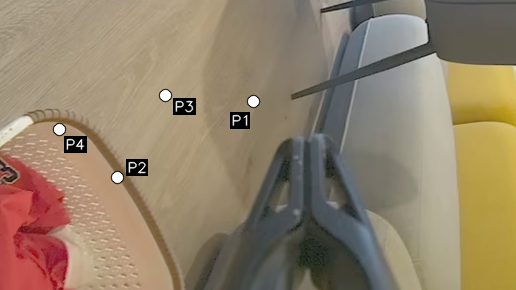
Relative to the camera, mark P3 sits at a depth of 31 in.
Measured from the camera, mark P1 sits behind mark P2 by 22 in.
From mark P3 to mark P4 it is 14 in.
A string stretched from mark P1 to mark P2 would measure 24 in.
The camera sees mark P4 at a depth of 18 in.
